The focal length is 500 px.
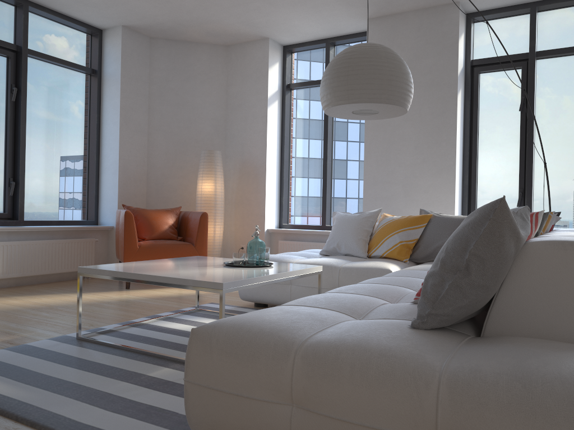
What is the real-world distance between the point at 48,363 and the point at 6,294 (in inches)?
97.2

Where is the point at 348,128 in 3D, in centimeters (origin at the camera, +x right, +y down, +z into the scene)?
(76, -108, 618)

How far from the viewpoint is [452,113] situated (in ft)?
16.7

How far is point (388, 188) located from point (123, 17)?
3.58 m

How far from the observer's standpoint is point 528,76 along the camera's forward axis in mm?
5141

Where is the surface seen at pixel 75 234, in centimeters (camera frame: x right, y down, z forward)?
(-238, 22, 561)

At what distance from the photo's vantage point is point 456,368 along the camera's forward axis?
49.4 inches

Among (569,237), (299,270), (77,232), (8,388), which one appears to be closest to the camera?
(569,237)

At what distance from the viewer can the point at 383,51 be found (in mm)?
3005

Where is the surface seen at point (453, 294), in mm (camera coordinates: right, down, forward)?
(514, 245, 1538)

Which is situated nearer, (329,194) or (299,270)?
(299,270)

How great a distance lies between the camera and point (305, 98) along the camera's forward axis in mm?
6487

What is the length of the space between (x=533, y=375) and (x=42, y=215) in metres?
5.55

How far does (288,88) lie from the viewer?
655 centimetres

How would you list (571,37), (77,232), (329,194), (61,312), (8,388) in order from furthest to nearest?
(329,194), (77,232), (571,37), (61,312), (8,388)

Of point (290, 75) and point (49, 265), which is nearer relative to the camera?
point (49, 265)

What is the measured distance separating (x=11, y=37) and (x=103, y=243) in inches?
95.8

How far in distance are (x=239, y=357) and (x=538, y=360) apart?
0.83 metres

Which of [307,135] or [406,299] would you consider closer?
[406,299]

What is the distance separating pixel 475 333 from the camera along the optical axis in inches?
67.5

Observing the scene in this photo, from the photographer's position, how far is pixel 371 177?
5527 millimetres

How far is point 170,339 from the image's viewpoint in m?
3.02

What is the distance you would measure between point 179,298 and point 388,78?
9.00ft
